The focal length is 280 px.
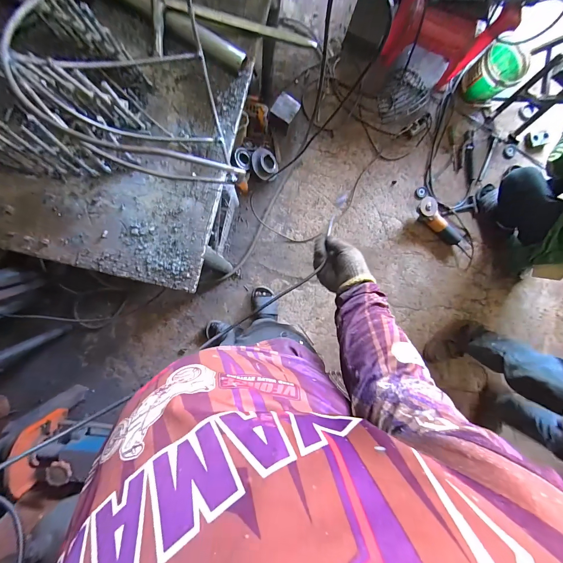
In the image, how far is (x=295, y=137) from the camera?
4.166 ft

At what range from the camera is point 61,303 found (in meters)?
1.154

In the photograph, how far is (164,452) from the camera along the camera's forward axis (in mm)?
235

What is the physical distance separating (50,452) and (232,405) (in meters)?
0.959

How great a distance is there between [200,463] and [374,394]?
0.191m

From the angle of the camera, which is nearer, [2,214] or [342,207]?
[2,214]

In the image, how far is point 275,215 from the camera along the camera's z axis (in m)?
1.278

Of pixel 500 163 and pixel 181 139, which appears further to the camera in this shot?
pixel 500 163

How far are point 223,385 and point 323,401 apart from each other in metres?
0.117

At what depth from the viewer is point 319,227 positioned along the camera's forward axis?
4.266ft

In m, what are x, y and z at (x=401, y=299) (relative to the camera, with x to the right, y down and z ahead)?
(0.578, 0.086, 1.351)

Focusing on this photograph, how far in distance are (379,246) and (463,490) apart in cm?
125.6

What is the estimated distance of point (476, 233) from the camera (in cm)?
134.4

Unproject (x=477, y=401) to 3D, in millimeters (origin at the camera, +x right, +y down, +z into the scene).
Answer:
(970, 593, 1391)

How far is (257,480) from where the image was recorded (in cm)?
18.9

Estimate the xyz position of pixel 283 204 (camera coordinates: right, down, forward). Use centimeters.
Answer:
(0.9, -34.9, 127.9)

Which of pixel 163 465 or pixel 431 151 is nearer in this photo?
pixel 163 465

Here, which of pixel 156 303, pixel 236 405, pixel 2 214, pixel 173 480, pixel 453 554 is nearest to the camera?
pixel 453 554

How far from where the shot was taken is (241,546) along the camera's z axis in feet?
0.517

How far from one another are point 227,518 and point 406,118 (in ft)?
4.992

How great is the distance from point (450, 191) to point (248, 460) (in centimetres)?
154.4

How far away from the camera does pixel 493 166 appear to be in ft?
4.392

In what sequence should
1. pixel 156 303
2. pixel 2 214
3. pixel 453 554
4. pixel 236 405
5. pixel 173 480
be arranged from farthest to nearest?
pixel 156 303 > pixel 2 214 > pixel 236 405 > pixel 173 480 > pixel 453 554
